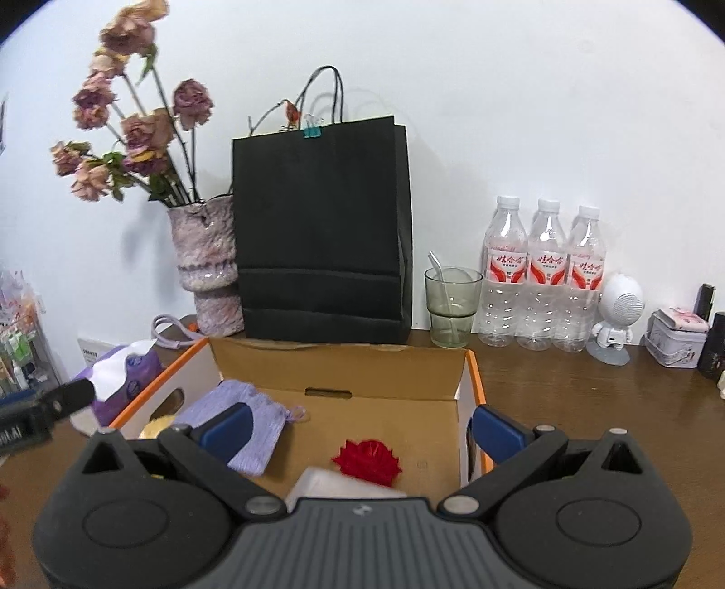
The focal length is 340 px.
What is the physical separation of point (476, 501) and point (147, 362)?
1.448 feet

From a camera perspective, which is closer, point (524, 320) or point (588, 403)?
point (588, 403)

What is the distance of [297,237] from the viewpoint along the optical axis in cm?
45.3

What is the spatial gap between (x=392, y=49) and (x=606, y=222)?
1.409ft

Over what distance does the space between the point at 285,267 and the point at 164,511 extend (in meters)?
0.454

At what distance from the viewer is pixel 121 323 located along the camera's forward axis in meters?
0.826

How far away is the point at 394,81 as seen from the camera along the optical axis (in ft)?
1.355

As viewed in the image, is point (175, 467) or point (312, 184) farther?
point (312, 184)

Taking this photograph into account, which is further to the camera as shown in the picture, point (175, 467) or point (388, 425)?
point (388, 425)

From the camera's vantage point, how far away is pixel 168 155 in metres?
0.391

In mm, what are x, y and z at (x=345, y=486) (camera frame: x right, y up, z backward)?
(-15, -122, -236)

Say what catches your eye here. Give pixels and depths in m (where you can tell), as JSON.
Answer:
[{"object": "dark wood-grain table", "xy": [589, 407], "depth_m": 0.348}, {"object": "matt cardboard box", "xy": [385, 369], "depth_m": 0.383}, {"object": "woven lilac cloth pouch", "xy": [257, 435]}, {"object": "matt black paper bag", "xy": [321, 226], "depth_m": 0.436}, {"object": "glass", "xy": [452, 306]}]

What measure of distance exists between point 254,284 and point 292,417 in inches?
8.91

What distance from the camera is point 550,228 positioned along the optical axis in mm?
417

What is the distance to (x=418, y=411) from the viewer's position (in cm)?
37.4

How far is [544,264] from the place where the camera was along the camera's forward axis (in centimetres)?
42.4

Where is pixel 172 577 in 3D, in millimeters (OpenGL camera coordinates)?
(-28, -37, -33)

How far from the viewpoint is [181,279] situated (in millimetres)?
523
